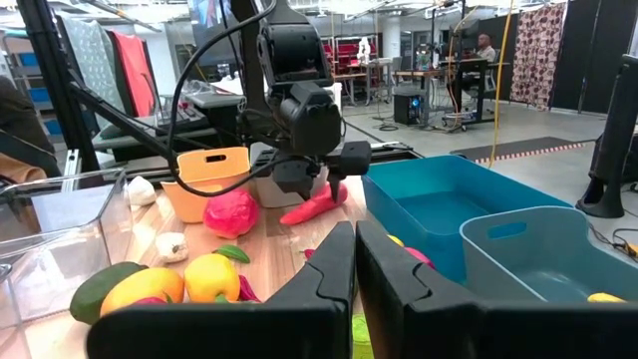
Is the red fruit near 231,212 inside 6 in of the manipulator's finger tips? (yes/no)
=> no
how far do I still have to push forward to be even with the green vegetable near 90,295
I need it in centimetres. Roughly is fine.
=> 15 cm
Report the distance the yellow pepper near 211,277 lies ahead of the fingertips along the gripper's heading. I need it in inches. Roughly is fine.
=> 7 in
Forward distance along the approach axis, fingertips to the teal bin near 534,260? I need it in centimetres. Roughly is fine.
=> 21 cm
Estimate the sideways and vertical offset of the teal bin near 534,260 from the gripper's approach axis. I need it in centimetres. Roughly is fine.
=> right 22 cm, down 15 cm
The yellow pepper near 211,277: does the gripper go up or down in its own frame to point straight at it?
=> down
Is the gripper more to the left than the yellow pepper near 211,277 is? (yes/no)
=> no
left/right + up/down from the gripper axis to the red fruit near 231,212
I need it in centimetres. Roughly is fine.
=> left 14 cm, down 15 cm
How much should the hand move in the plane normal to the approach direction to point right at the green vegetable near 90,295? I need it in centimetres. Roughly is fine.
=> left 23 cm, down 15 cm
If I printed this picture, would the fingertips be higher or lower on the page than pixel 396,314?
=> higher
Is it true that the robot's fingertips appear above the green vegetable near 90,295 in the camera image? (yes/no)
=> yes
